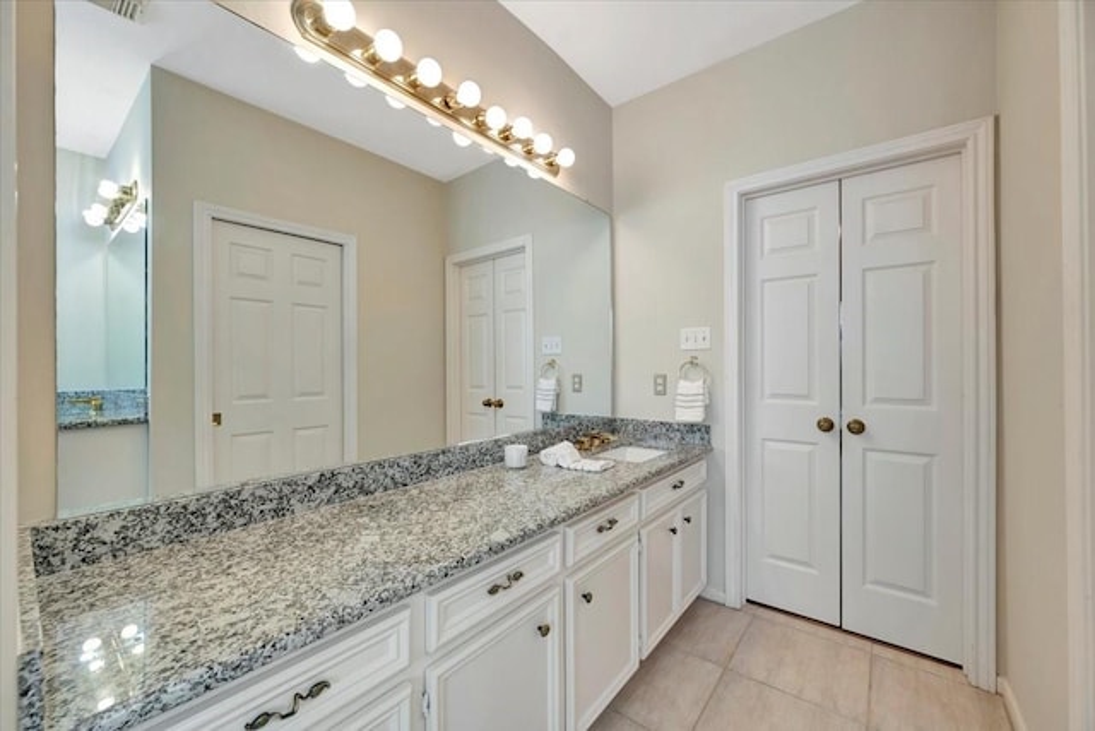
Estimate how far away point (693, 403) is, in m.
2.148
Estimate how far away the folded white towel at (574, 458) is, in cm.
177.3
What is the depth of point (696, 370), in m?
2.234
